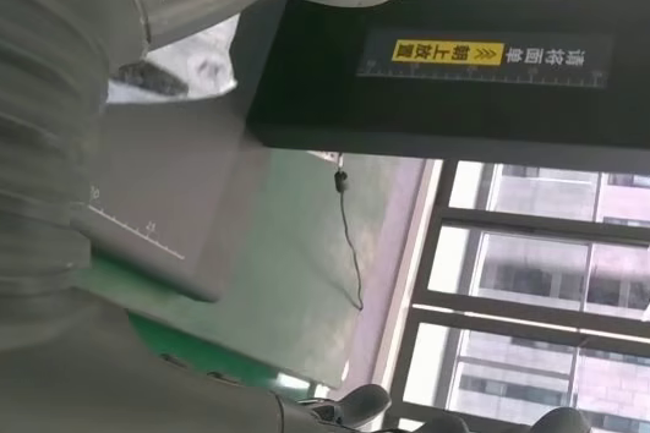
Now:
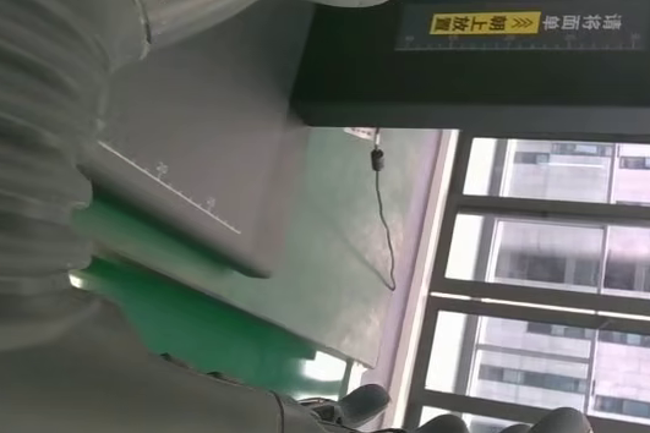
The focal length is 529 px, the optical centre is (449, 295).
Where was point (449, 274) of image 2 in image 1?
[432, 286]
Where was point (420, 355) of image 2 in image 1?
[399, 367]
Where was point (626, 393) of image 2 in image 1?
[607, 408]
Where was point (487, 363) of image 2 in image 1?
[470, 375]
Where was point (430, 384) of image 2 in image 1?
[408, 397]
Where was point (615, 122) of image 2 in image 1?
[575, 160]
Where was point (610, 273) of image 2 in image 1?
[594, 289]
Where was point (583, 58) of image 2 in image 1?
[545, 93]
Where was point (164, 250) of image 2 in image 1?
[100, 275]
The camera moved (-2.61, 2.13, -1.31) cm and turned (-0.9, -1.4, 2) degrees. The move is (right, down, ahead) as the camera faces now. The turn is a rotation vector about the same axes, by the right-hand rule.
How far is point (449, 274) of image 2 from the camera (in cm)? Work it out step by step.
In image 1: (432, 286)
Lens distortion: small
Without the rotation = (432, 286) rotated by (0.9, 1.4, -2) degrees = (444, 278)
Disparity in x = 444 - 449 = -5 px, too small to triangulate
Depth by eye ≈ 305.3 cm
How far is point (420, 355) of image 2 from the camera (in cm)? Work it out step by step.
In image 1: (399, 367)
Lens distortion: small
Without the rotation = (399, 367) rotated by (0.9, 1.4, -2) degrees = (414, 360)
Disparity in x = 414 - 420 = -6 px, too small to triangulate
Depth by eye ≈ 293.9 cm
